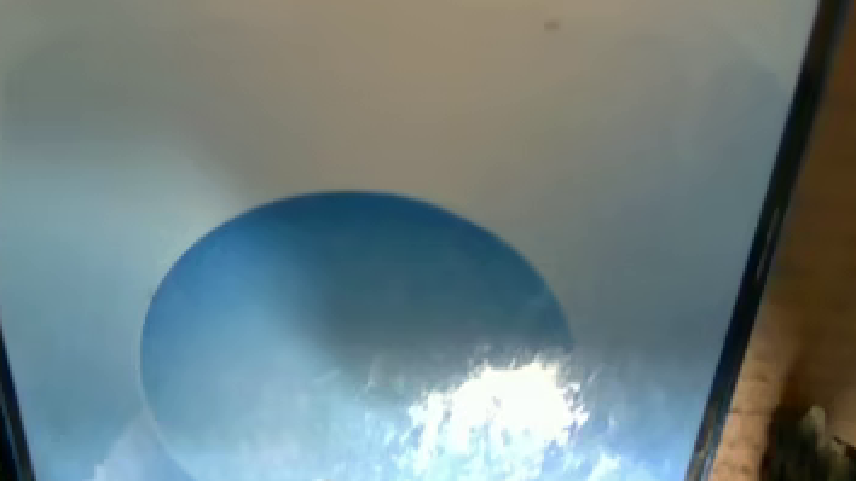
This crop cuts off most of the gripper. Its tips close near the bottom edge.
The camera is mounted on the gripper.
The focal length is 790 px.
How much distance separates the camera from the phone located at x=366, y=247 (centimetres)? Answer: 7.0 cm
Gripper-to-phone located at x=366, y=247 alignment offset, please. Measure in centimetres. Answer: 0.2 cm left and 3.8 cm up
